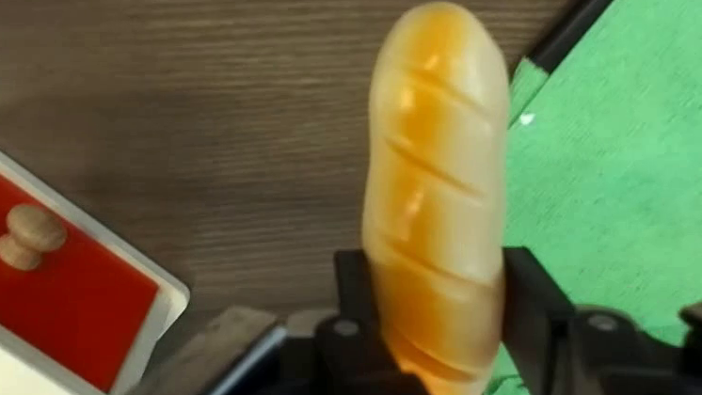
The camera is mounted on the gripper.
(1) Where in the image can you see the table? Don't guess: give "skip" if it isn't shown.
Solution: column 213, row 5
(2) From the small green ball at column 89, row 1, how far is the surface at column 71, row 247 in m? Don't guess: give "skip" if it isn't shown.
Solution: skip
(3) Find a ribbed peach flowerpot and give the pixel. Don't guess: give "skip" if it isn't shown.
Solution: skip
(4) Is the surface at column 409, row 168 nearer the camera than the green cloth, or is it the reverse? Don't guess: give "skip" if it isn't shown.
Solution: surface at column 409, row 168
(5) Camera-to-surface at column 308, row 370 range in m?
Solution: 0.12
